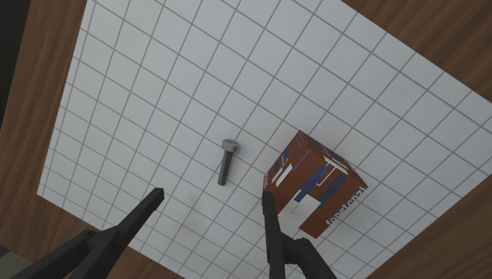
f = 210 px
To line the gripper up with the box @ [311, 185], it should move 3 inches right and 0 inches up.
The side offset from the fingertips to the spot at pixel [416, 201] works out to 8 inches right.
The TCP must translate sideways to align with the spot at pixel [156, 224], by 4 inches left.
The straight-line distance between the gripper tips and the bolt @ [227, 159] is 2 inches.
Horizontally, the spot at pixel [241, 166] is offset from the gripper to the right.
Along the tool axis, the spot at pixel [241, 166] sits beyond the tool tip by 3 inches.
